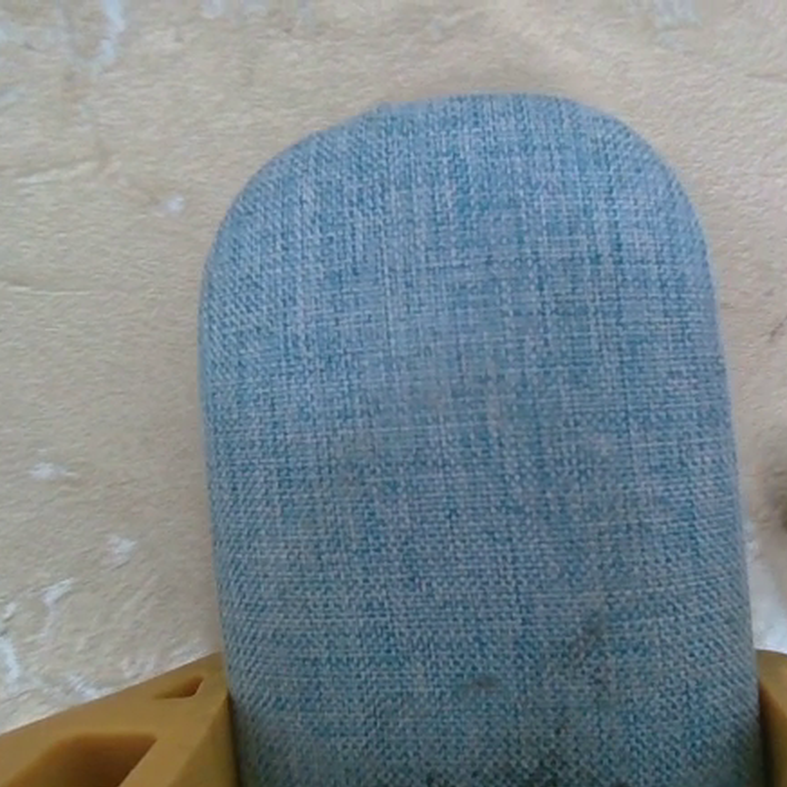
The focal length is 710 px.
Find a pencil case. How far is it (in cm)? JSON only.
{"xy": [464, 398], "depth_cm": 7.3}
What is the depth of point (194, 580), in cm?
10.6
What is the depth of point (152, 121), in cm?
10.2
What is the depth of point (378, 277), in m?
0.074
